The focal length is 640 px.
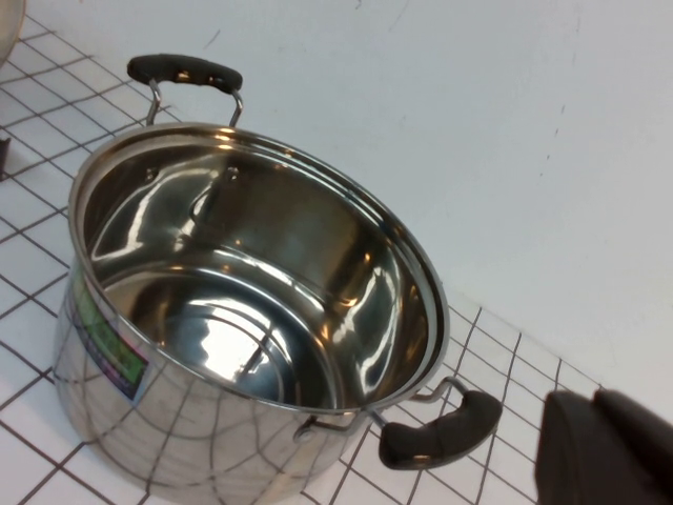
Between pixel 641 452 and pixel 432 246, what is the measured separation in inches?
22.39

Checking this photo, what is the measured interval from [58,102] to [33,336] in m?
0.282

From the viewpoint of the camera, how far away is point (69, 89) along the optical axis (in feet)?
2.039

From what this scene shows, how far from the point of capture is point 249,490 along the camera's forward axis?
36.3 centimetres

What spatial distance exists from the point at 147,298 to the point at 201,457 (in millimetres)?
156

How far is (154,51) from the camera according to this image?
2.165 ft

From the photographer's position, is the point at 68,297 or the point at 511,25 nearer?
the point at 68,297

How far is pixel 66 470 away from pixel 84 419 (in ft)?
0.099

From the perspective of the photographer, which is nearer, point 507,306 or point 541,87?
point 541,87

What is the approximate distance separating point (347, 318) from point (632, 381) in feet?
1.138

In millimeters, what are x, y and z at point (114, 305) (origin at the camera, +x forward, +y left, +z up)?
(292, 100, -18)

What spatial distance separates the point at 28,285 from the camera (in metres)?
0.434

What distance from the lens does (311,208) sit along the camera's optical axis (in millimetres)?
471

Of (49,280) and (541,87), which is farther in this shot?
(541,87)

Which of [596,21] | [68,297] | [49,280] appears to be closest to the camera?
[68,297]

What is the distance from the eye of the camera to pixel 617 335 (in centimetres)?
63.2

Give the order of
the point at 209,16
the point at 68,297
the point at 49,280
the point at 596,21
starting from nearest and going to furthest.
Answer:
the point at 68,297 → the point at 49,280 → the point at 596,21 → the point at 209,16

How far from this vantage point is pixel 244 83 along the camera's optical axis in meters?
0.641

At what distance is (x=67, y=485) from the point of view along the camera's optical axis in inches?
13.82

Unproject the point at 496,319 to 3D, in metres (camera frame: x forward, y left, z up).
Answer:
(0.663, -0.168, -0.055)

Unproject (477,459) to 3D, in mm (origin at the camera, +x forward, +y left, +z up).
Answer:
(508, -114, -153)

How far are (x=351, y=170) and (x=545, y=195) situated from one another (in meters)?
0.188

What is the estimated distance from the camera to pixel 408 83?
1.910 ft
